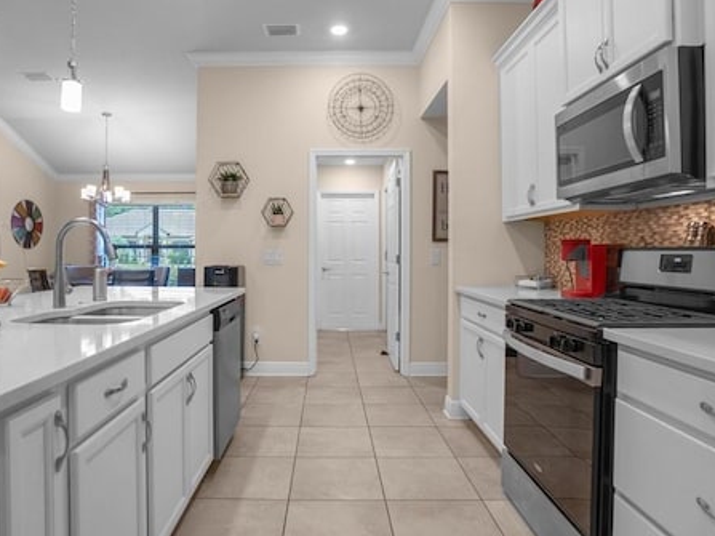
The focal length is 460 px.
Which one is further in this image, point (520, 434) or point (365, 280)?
point (365, 280)

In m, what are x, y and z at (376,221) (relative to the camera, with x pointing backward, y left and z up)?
(-6.63, -0.25, 0.69)

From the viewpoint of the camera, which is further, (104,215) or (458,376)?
(104,215)

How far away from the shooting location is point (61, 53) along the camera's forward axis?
403 centimetres

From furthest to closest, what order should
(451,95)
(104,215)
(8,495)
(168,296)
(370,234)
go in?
(104,215) > (370,234) > (451,95) > (168,296) > (8,495)

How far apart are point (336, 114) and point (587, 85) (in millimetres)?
2462

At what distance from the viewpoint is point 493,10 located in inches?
123

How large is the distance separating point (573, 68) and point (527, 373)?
1.38 meters

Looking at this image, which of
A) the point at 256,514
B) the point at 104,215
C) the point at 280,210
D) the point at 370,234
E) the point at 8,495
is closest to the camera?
the point at 8,495

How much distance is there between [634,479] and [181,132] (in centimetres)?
713

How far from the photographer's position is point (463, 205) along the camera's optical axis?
3.08m

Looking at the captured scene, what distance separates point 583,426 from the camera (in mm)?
1563

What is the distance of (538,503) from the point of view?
185 cm

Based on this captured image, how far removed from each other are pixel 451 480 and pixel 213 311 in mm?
1436

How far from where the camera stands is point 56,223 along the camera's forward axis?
823 centimetres

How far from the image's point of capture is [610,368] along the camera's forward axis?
1.46 metres

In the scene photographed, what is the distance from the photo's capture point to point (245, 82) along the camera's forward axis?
13.2 ft

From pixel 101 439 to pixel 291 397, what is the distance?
2.46 m

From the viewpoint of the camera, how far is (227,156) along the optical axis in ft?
13.2

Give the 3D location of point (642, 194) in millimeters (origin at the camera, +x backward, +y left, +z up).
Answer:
(-1947, -1153, 307)

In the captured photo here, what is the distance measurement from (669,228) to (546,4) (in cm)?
128

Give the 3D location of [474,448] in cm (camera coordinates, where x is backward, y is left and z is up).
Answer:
(-271, -65, -102)

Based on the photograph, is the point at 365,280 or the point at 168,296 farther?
the point at 365,280
